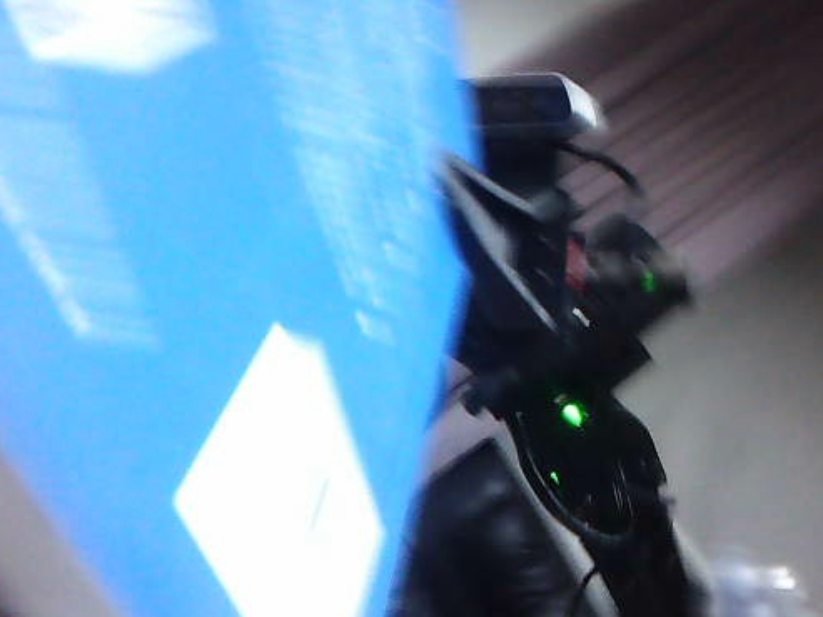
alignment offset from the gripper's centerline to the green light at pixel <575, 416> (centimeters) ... right: 6, down: 17
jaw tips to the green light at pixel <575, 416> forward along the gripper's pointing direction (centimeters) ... 25
